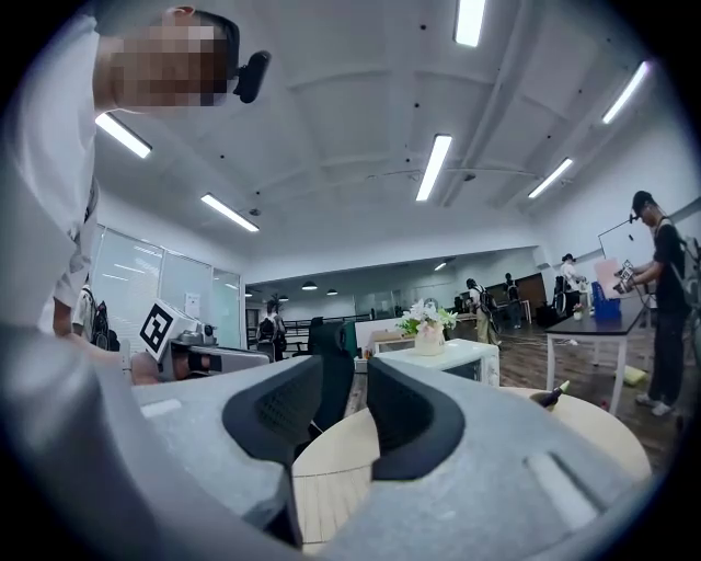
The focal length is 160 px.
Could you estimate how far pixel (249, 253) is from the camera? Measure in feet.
~13.5 ft
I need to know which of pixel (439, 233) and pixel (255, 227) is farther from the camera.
pixel (439, 233)
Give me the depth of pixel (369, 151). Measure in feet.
~7.9 ft
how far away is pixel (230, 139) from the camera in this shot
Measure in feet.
~5.7 ft
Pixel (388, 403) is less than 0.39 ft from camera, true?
yes
